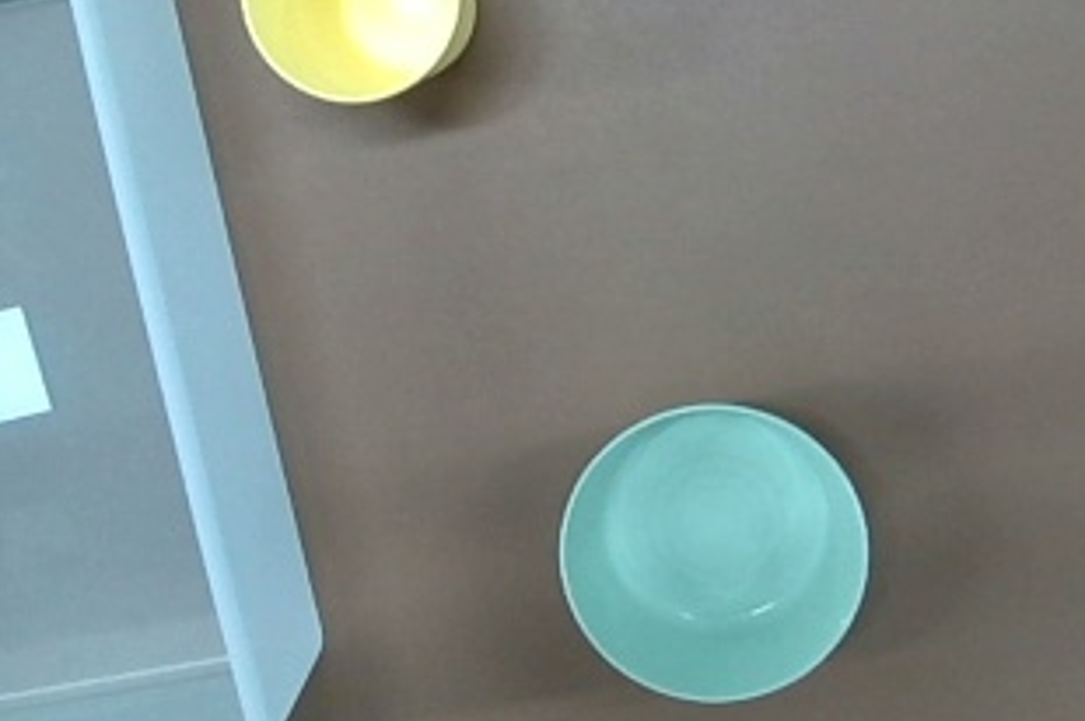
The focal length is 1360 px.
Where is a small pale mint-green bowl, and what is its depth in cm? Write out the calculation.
Pixel: (715, 523)
Edge pixels: (561, 553), (866, 553)
Apparent span = 866 - 561 = 305 px
Physical span: about 12.4 cm
Distance = focal length * physical span / apparent span = 1360 * 12.4 / 305 = 55.3 cm
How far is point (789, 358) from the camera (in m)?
0.563
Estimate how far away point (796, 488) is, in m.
0.570
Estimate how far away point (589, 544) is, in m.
0.562
